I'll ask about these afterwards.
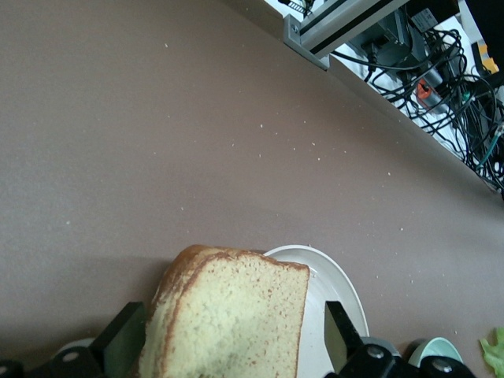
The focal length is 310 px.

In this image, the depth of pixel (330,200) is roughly 37 centimetres.
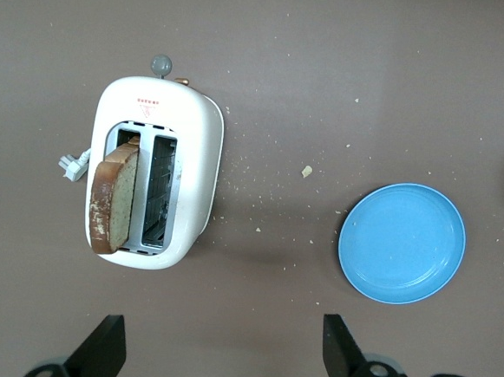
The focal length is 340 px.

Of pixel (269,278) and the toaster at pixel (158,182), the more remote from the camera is pixel (269,278).
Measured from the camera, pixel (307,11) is 49 centimetres away.
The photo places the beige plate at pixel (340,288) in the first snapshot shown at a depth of 31 centimetres.
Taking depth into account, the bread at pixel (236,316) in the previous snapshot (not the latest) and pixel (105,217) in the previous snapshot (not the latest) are 10 centimetres apart.
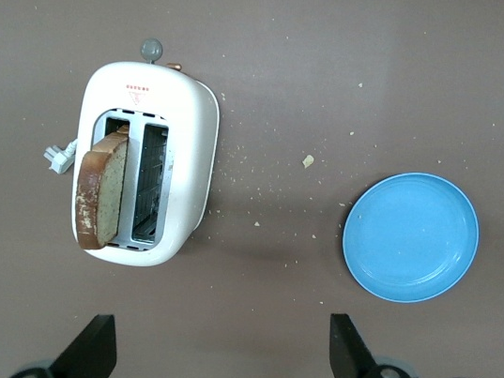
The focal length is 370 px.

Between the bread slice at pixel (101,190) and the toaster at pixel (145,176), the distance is 9 centimetres.
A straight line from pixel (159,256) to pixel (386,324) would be 39 centimetres long.
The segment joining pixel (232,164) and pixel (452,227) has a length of 34 centimetres.
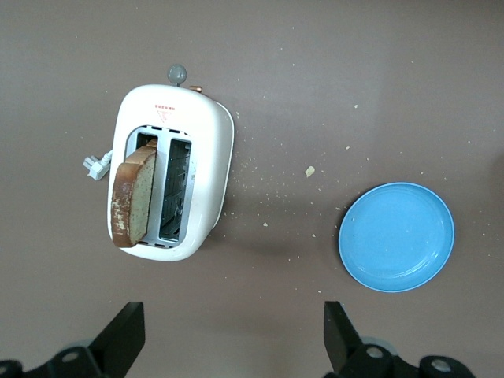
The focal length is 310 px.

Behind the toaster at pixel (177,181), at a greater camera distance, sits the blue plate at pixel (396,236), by 11 centimetres.
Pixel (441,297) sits 56 centimetres from the camera.
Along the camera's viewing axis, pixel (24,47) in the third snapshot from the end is 50 centimetres out.
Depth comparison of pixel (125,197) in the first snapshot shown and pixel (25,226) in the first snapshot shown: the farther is pixel (125,197) in the first snapshot shown.
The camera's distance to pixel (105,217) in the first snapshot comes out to 20 centimetres.
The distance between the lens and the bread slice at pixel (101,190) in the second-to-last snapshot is 32 centimetres.
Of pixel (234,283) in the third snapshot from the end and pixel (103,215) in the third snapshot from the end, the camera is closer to pixel (103,215) in the third snapshot from the end.
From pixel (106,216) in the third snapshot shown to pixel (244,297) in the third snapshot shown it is 30 centimetres.
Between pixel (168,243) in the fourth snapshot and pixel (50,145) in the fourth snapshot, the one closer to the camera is pixel (168,243) in the fourth snapshot.
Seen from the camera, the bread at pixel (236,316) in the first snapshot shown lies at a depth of 17 centimetres.
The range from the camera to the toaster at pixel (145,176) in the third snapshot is 42 centimetres.
